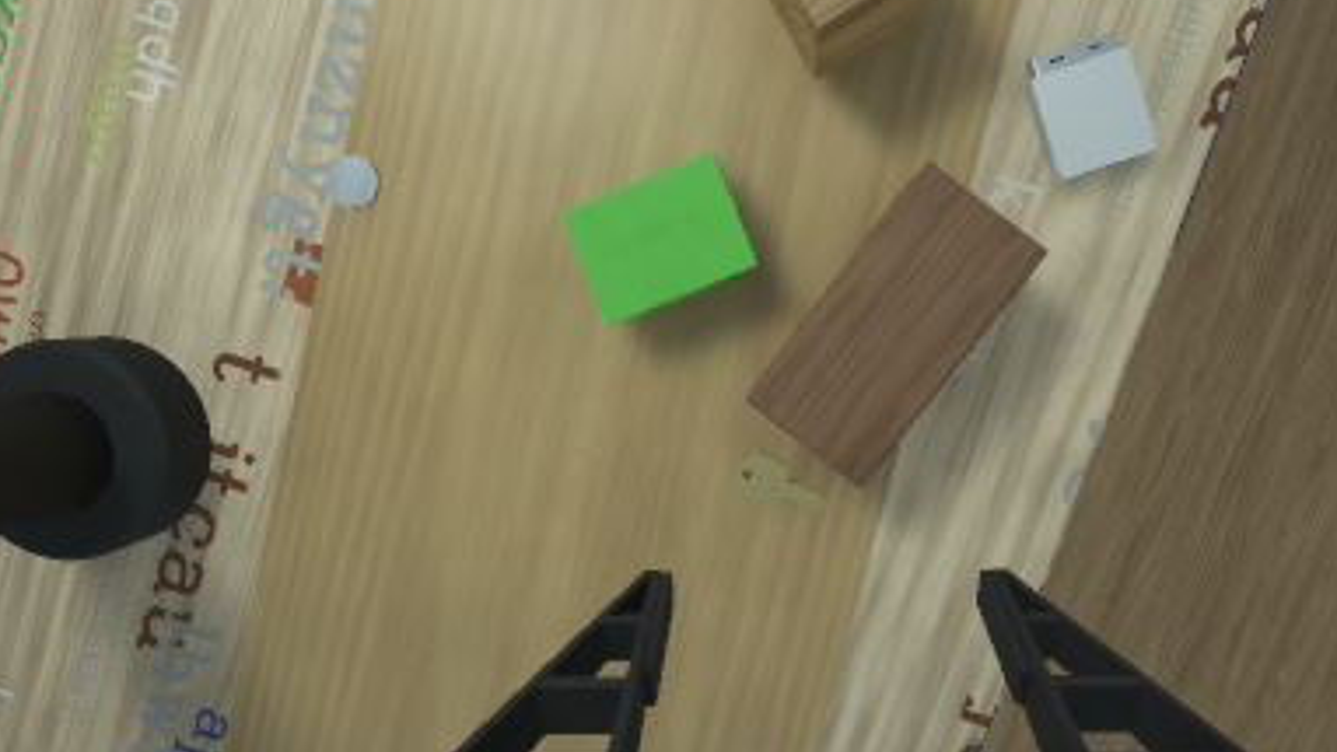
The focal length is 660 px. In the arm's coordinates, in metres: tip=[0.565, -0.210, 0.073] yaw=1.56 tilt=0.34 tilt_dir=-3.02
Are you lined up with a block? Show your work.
Block: at (894, 323)
Spot straight below the gripper: (813, 434)
Offset right in the image ≈ 0.026 m
Offset up in the image ≈ 0.047 m
Image right, in the arm's axes = (cos(yaw), sin(yaw)) = (cos(1.56), sin(1.56)) = (0.011, 1.000)
Image up, in the arm's axes = (-sin(yaw), cos(yaw)) = (-1.000, 0.011)
Move = offset right × image right + offset up × image up = 0.026 × (0.011, 1.000) + 0.047 × (-1.000, 0.011) = (-0.047, 0.027) m
New position = tip + move = (0.565, -0.210) + (-0.047, 0.027) = (0.518, -0.183) m
Distance to move = √((-0.047)² + 0.027²) = 0.054 m
Lined up (within 0.02 m)? 0.054 ≥ 0.02, so no
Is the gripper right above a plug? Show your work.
Plug: at (1090, 106)
Spot straight below the gripper: (813, 434)
Offset right in the image ≈ 0.103 m
Offset up in the image ≈ 0.126 m
Image right, in the arm's axes = (cos(yaw), sin(yaw)) = (cos(1.56), sin(1.56)) = (0.011, 1.000)
Image up, in the arm's axes = (-sin(yaw), cos(yaw)) = (-1.000, 0.011)
Move = offset right × image right + offset up × image up = 0.103 × (0.011, 1.000) + 0.126 × (-1.000, 0.011) = (-0.125, 0.104) m
New position = tip + move = (0.565, -0.210) + (-0.125, 0.104) = (0.440, -0.106) m
Distance to move = √((-0.125)² + 0.104²) = 0.163 m
Lined up (within 0.02 m)? 0.163 ≥ 0.02, so no
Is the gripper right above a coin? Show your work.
Coin: at (355, 183)
Spot straight below the gripper: (813, 434)
Offset right in the image ≈ -0.185 m
Offset up in the image ≈ 0.103 m
Image right, in the arm's axes = (cos(yaw), sin(yaw)) = (cos(1.56), sin(1.56)) = (0.011, 1.000)
Image up, in the arm's axes = (-sin(yaw), cos(yaw)) = (-1.000, 0.011)
Move = offset right × image right + offset up × image up = -0.185 × (0.011, 1.000) + 0.103 × (-1.000, 0.011) = (-0.105, -0.184) m
New position = tip + move = (0.565, -0.210) + (-0.105, -0.184) = (0.460, -0.394) m
Distance to move = √((-0.105)² + (-0.184)²) = 0.212 m
Lined up (within 0.02 m)? 0.212 ≥ 0.02, so no
